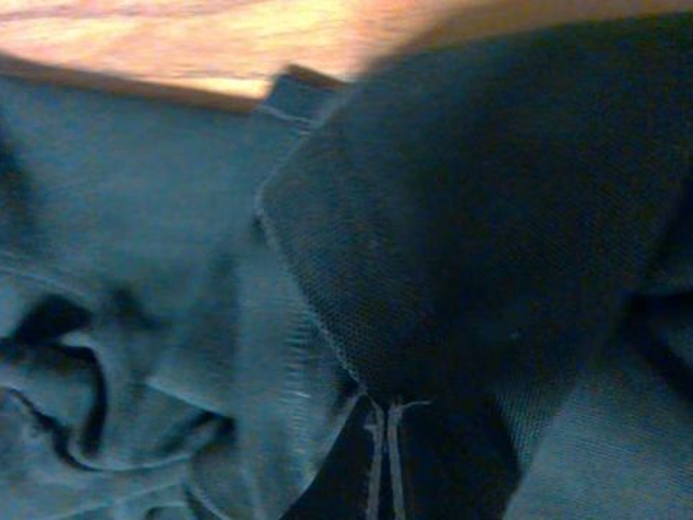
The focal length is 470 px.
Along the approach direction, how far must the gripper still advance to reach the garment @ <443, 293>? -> Close to 1.2 inches.
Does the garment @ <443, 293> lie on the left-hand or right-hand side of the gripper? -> For the garment @ <443, 293>, it's right.
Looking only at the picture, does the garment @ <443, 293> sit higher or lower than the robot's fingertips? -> The garment @ <443, 293> is higher in the picture.
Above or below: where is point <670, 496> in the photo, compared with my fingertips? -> In the photo, point <670, 496> is below the fingertips.
